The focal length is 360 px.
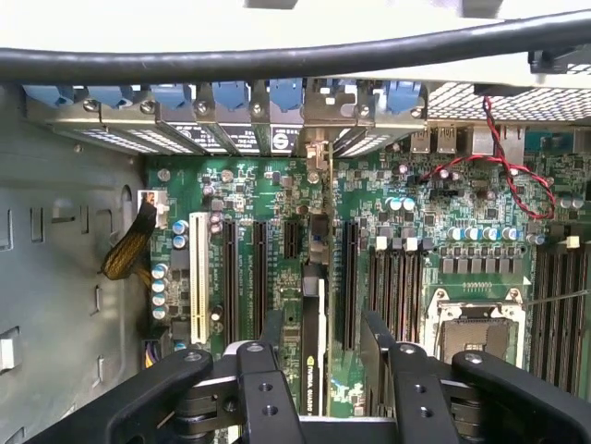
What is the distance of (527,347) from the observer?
0.268 meters

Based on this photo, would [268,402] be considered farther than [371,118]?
No

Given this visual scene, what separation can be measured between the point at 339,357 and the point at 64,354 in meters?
0.171

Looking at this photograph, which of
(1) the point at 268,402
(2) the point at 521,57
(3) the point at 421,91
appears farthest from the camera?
(3) the point at 421,91

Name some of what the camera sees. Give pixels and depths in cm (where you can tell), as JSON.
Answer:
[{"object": "board", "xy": [443, 185], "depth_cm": 25.4}, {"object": "gpu", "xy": [314, 365]}]

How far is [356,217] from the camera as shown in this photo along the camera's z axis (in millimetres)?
253

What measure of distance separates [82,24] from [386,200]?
203 mm

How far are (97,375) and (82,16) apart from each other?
17.5 centimetres

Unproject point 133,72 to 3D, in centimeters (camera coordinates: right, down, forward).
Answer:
(-4.0, -3.8, 8.8)

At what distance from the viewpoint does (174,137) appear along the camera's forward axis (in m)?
0.169

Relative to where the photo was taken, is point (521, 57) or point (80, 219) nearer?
point (521, 57)

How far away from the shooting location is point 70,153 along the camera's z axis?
164 mm

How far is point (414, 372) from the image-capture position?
0.092 metres

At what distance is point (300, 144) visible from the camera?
0.199 metres

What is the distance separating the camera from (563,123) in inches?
8.71

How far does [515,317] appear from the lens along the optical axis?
0.866ft

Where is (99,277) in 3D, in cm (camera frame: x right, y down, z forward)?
(-10.5, 2.8, 19.3)

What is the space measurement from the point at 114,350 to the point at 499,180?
0.907ft
